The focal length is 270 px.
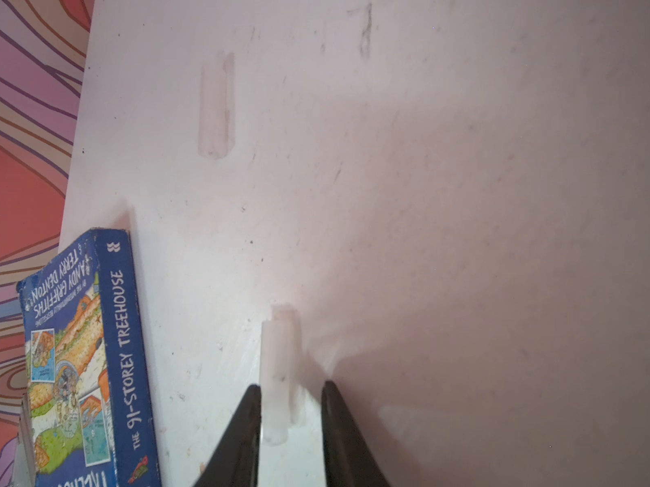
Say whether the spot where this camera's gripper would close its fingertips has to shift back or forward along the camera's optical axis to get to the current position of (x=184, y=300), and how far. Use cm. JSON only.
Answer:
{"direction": "forward", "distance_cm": 5.3}

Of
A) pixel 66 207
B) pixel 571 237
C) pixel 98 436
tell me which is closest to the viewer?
pixel 571 237

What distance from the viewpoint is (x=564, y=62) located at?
0.232 feet

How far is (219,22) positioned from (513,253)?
0.163m

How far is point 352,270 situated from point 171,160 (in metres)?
0.133

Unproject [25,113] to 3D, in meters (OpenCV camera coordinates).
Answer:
(-0.336, -0.137, 0.267)

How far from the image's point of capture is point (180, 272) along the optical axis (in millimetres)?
151

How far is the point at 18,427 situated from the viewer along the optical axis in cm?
37.3

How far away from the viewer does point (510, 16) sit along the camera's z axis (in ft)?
0.249

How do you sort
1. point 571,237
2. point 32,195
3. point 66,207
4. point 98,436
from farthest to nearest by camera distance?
point 32,195
point 66,207
point 98,436
point 571,237

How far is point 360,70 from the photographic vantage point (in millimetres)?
96

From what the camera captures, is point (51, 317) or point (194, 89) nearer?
point (194, 89)

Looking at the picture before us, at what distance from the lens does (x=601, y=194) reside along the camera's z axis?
0.220 ft

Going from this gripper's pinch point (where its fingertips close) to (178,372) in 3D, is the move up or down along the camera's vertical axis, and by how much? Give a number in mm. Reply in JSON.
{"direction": "down", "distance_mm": 20}

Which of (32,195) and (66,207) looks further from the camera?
(32,195)

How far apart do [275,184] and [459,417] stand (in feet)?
0.314

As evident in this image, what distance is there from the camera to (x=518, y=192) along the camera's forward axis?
0.074 m

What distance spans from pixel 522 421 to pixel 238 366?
0.338 ft

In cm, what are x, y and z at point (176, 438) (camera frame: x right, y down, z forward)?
(-8.7, 10.6, 15.0)

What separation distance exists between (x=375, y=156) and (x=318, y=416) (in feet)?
0.294

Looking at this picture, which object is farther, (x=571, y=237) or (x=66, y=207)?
(x=66, y=207)

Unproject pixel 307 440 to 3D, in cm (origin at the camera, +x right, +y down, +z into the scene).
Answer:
(-0.7, 7.0, 10.4)

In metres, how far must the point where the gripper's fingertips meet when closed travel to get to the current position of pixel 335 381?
0.015

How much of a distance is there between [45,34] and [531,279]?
17.84 inches

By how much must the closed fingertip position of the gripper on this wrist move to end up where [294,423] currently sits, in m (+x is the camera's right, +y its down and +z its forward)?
(-0.002, 0.016, 0.012)

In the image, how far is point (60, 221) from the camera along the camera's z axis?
1.070 feet

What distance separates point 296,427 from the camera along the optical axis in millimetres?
107
